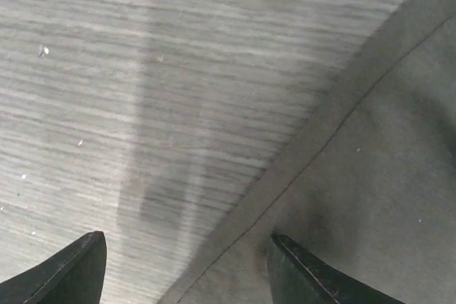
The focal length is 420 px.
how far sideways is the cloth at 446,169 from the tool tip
right by 8 centimetres
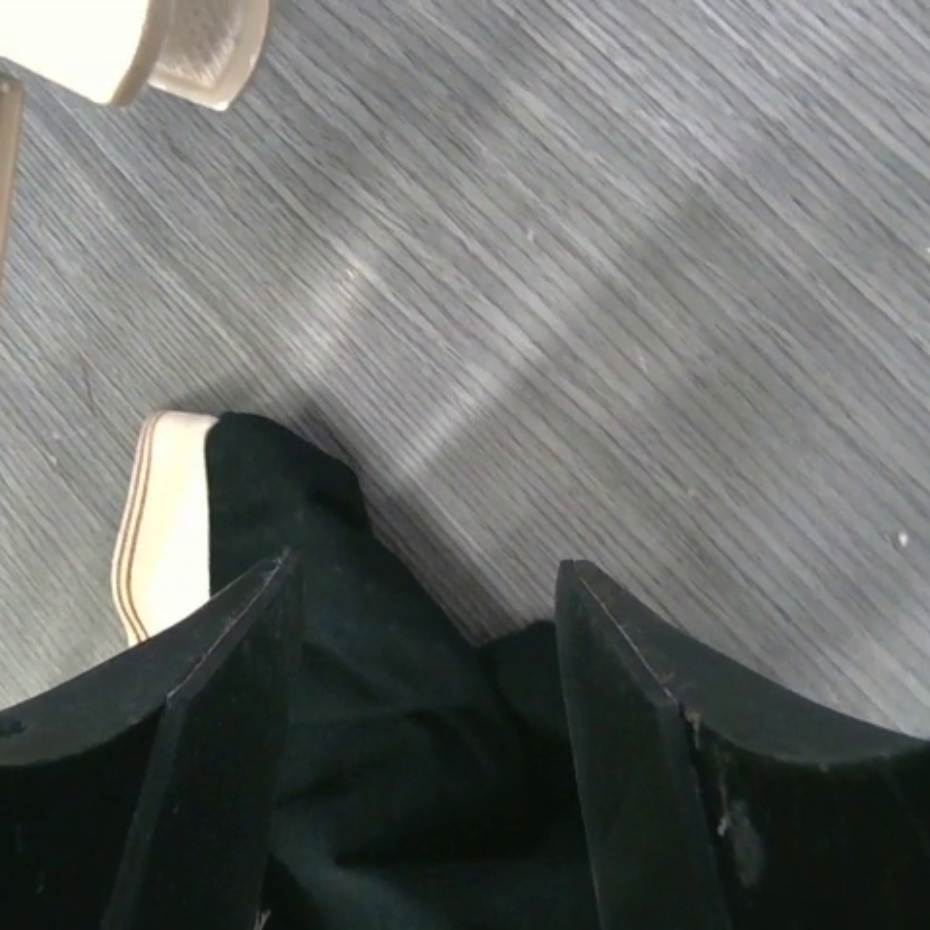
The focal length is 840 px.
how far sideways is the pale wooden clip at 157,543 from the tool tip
left by 7 centimetres
